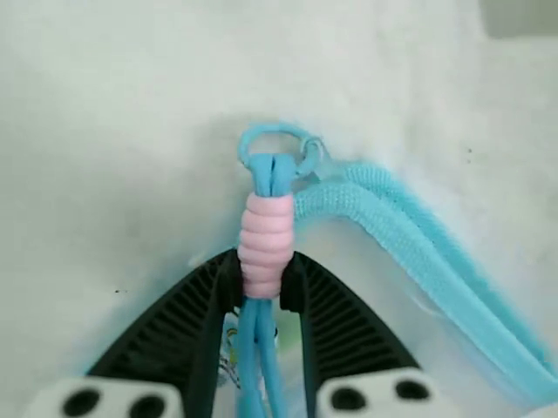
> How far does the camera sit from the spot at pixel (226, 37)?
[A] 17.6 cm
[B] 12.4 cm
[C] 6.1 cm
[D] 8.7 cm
[B]
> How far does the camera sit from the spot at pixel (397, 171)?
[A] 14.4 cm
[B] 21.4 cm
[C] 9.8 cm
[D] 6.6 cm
[A]
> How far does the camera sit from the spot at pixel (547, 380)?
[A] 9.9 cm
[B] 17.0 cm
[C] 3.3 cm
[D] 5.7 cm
[B]
